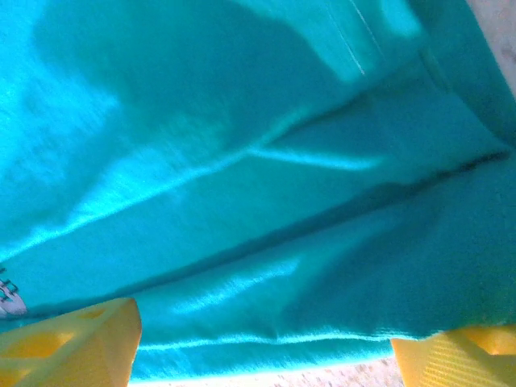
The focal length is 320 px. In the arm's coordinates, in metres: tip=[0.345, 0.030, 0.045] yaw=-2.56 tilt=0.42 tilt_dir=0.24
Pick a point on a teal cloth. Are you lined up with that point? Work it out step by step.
Teal cloth: at (282, 172)
Where the gripper would land: (293, 267)
Error right in the image ≈ -0.006 m
Error up in the image ≈ 0.035 m
Image right, in the arm's axes = (cos(yaw), sin(yaw)) = (cos(-2.56), sin(-2.56)) = (-0.836, -0.549)
Image up, in the arm's axes = (-sin(yaw), cos(yaw)) = (0.549, -0.836)
Move = error right × image right + error up × image up = -0.006 × (-0.836, -0.549) + 0.035 × (0.549, -0.836) = (0.024, -0.026) m
New position = tip + move = (0.345, 0.030) + (0.024, -0.026) = (0.369, 0.004) m
Distance to move = √(0.024² + (-0.026)²) = 0.035 m
Lined up (within 0.02 m)? 0.035 ≥ 0.02, so no
